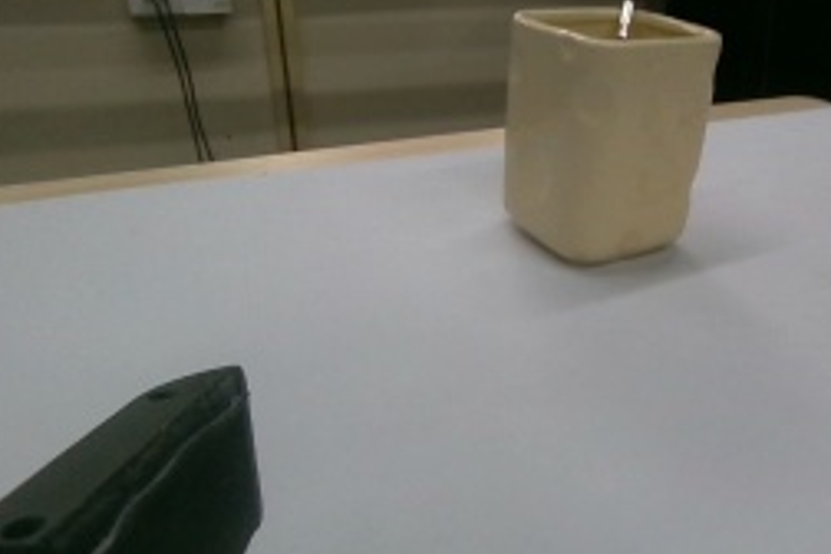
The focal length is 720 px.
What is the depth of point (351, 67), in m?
1.499
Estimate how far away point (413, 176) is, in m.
0.454
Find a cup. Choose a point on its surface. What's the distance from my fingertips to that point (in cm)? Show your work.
Where the fingertips would meet: at (580, 393), depth ≈ 11.4 cm
Cup: at (608, 90), depth ≈ 30.8 cm
Forward = object depth - fingertip depth = 30.8 - 11.4 = 19.4 cm
Right of the fingertips ≈ 2.9 cm
Down from the fingertips ≈ -11.8 cm
Total distance = √(forward² + right² + down²) = √(19.4² + 2.9² + (-11.8)²) = 22.9 cm
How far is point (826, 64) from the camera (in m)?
1.394
